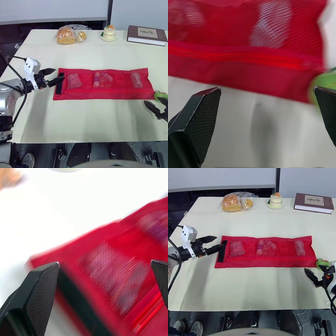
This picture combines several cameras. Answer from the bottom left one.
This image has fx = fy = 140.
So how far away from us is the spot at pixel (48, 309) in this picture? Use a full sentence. The depth of the spot at pixel (48, 309) is 7.7 centimetres.
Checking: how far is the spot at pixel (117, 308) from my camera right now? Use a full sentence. From the viewpoint of this photo, the spot at pixel (117, 308) is 12.9 centimetres away.
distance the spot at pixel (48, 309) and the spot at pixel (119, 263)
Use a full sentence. As the crow flies, the spot at pixel (48, 309) to the spot at pixel (119, 263) is 10.2 centimetres.
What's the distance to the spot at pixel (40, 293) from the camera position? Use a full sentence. The spot at pixel (40, 293) lies at roughly 6.9 centimetres from the camera.
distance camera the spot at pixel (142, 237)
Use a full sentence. From the viewpoint of this photo, the spot at pixel (142, 237) is 21.9 centimetres away.
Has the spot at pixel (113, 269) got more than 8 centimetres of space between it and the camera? Yep
